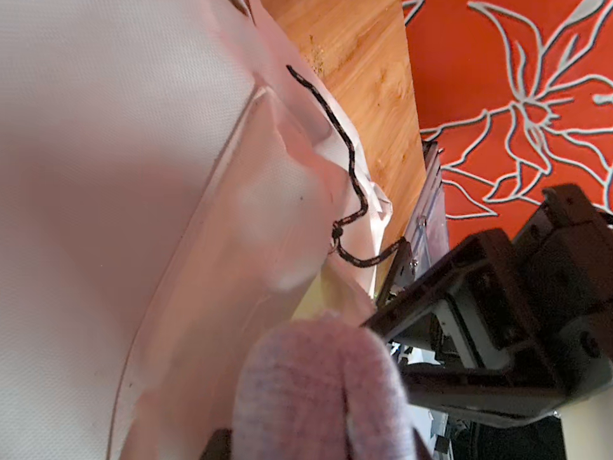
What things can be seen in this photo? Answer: There is a pale sheet-like material, a dark knotted cord, a wooden surface, a patterned panel or cloth, a black mechanical part and a padded fingertip.
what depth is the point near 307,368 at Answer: Around 82 millimetres
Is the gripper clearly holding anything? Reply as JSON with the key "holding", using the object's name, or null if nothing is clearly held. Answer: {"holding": null}
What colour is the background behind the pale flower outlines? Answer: Orange-red
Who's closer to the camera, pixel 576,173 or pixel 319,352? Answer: Pixel 319,352
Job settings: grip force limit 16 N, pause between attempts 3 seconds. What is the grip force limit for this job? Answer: 16 N
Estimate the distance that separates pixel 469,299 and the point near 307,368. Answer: Around 137 millimetres
